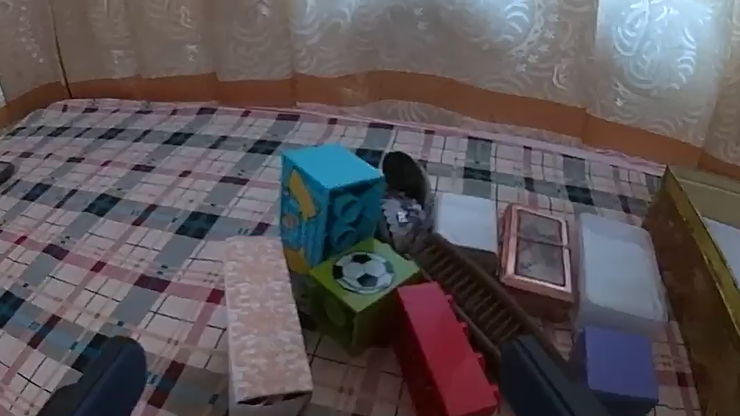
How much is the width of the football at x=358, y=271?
About 2.7cm, judging by the image.
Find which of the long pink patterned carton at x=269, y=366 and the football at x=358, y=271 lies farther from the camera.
I'd go with the football.
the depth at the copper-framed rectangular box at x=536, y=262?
Somewhere near 20.6cm.
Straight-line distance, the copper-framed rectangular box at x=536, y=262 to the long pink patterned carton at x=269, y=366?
They're about 15.2cm apart.
